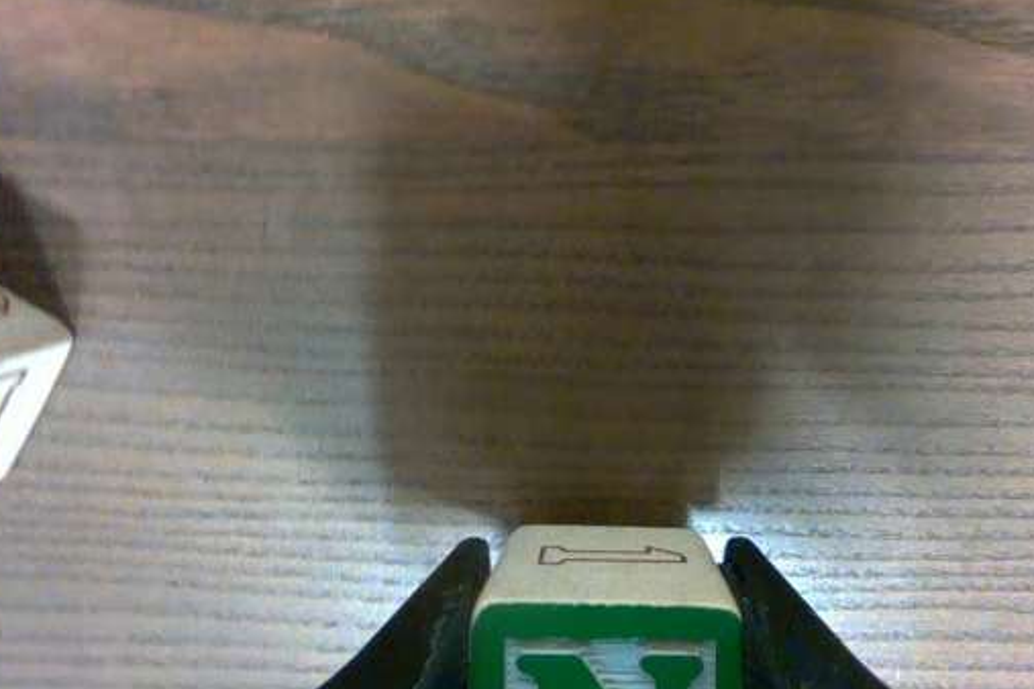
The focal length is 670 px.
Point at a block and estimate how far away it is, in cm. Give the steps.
Pixel: (604, 618)
Edge pixels: (474, 618), (739, 618)
Size in pixels = 739 - 474 = 265 px
Real size ≈ 2.9 cm
Depth = focal length × real size / size in pixels = 670 × 2.9 / 265 = 7.3 cm
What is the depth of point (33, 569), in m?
0.11
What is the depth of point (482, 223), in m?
0.10
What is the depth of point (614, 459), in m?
0.11
